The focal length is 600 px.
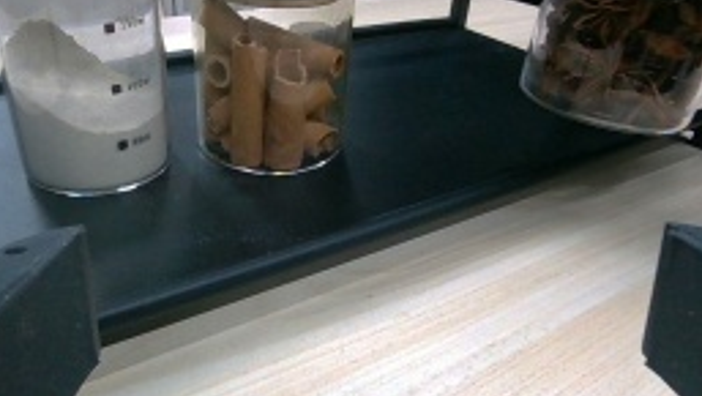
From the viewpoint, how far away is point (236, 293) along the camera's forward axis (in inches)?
7.71

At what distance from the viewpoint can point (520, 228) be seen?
25.3 centimetres

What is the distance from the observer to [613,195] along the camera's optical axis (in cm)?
28.7

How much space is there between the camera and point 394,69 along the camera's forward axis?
39.9cm

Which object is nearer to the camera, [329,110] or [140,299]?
[140,299]

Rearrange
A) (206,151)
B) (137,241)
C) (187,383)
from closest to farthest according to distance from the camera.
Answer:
(187,383) < (137,241) < (206,151)

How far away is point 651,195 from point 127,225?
0.782 ft

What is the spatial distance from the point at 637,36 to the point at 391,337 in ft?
0.588

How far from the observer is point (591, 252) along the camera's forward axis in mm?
243

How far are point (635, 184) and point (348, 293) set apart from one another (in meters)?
0.176

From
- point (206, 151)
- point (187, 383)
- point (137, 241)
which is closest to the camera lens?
point (187, 383)

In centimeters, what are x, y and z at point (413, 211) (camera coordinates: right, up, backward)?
(2.5, -0.5, -23.7)

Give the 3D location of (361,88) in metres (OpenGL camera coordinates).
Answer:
(0.006, 0.067, -0.364)

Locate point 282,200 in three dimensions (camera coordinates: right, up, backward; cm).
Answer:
(-2.8, -0.1, -24.2)

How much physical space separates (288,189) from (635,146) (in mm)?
205

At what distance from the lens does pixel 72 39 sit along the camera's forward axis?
0.205 metres

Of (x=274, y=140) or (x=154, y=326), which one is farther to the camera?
(x=274, y=140)

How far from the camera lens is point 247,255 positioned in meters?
0.210

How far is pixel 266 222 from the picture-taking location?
0.227 meters

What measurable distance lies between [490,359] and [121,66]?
0.540 feet

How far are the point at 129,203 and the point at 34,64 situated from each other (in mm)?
61

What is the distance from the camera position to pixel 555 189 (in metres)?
0.287
